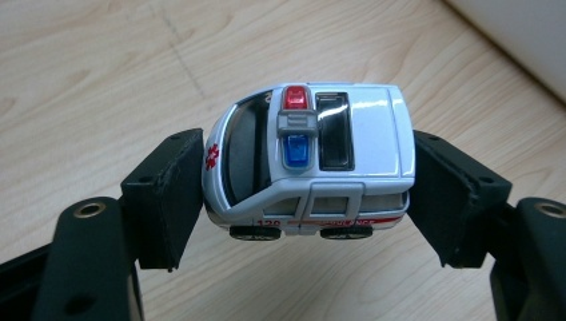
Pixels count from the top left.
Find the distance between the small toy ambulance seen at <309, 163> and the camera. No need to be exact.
0.08 metres.
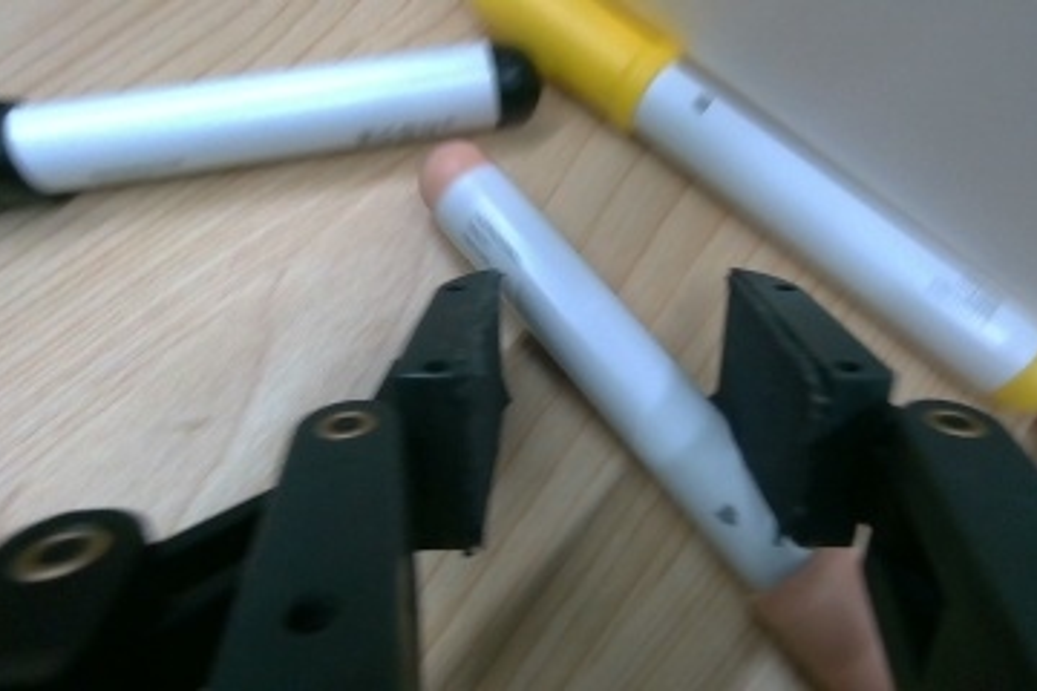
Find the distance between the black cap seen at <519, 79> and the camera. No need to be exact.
0.12 metres.
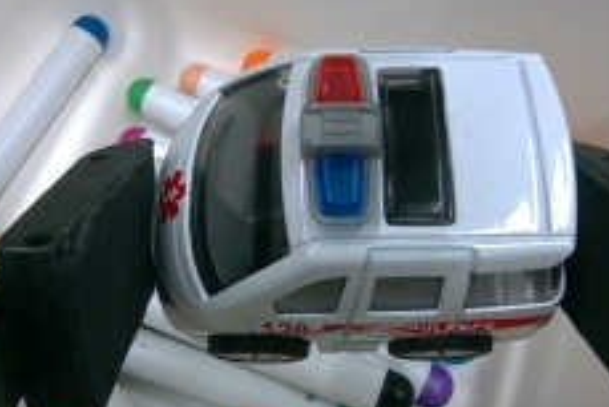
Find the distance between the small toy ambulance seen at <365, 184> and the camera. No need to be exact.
0.08 metres.
